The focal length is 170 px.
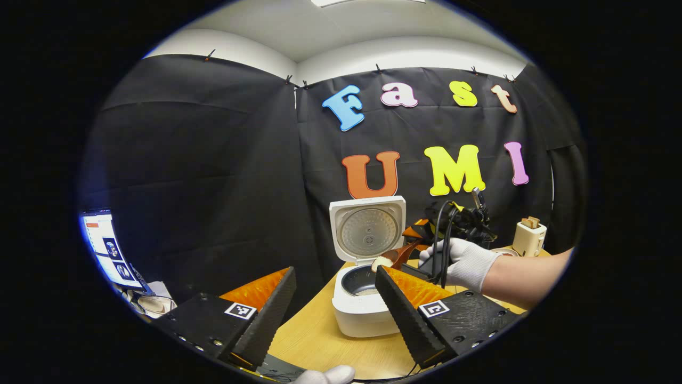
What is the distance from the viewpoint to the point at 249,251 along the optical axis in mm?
645

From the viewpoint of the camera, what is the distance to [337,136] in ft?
3.017

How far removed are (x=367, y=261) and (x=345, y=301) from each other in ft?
0.779

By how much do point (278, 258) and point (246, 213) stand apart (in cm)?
30.9

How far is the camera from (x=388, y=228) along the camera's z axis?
496 mm

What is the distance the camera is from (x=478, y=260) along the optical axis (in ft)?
0.491

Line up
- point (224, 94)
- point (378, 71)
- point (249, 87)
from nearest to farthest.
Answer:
1. point (224, 94)
2. point (249, 87)
3. point (378, 71)

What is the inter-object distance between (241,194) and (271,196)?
16.1 centimetres

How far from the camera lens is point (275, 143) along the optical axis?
80.6cm

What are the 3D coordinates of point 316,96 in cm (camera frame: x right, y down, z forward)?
(-15.8, -72.0, 93.9)

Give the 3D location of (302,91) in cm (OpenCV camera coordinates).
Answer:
(-25.9, -79.1, 94.3)

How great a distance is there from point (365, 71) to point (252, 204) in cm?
113.9

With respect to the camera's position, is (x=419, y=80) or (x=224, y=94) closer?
(x=224, y=94)

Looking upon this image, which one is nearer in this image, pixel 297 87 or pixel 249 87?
pixel 249 87

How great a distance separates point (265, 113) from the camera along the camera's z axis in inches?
28.88

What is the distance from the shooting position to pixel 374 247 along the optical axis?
0.520 m

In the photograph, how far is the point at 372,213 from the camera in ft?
1.576

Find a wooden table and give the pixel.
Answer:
(314, 336)
